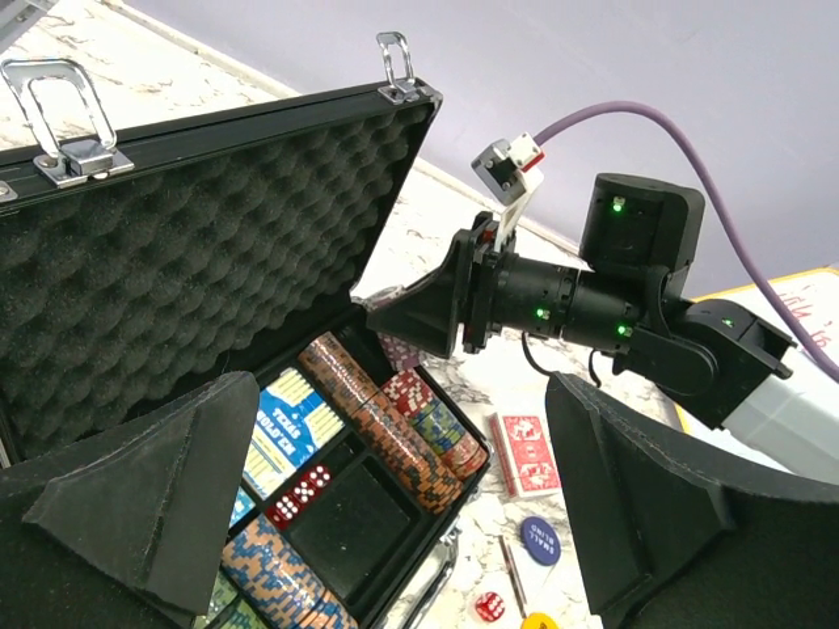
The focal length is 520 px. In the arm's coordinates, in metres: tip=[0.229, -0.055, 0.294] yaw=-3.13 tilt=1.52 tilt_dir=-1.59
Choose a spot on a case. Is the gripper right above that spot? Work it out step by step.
Case: at (176, 256)
Where the gripper would land: (203, 553)
Gap right in the picture ≈ -0.071 m
Gap up in the picture ≈ 0.113 m
Picture right, in the arm's axes = (cos(yaw), sin(yaw)) = (cos(-3.13), sin(-3.13)) = (-1.000, -0.012)
Picture up, in the arm's axes = (-sin(yaw), cos(yaw)) = (0.012, -1.000)
Move = gap right × picture right + gap up × picture up = -0.071 × (-1.000, -0.012) + 0.113 × (0.012, -1.000) = (0.072, -0.112) m
New position = tip + move = (0.229, -0.055) + (0.072, -0.112) = (0.301, -0.167) m
Distance to move = √(0.072² + (-0.112)²) = 0.133 m
Lined up (within 0.02 m)? 0.133 ≥ 0.02, so no
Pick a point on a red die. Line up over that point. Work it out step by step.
Red die: at (490, 603)
Where the gripper would land: (203, 553)
Gap right in the picture ≈ 0.241 m
Gap up in the picture ≈ -0.011 m
Picture right, in the arm's axes = (cos(yaw), sin(yaw)) = (cos(-3.13), sin(-3.13)) = (-1.000, -0.012)
Picture up, in the arm's axes = (-sin(yaw), cos(yaw)) = (0.012, -1.000)
Move = gap right × picture right + gap up × picture up = 0.241 × (-1.000, -0.012) + (-0.011) × (0.012, -1.000) = (-0.241, 0.008) m
New position = tip + move = (0.229, -0.055) + (-0.241, 0.008) = (-0.012, -0.047) m
Distance to move = √((-0.241)² + 0.008²) = 0.241 m
Lined up before the move (within 0.02 m)? 0.241 ≥ 0.02, so no
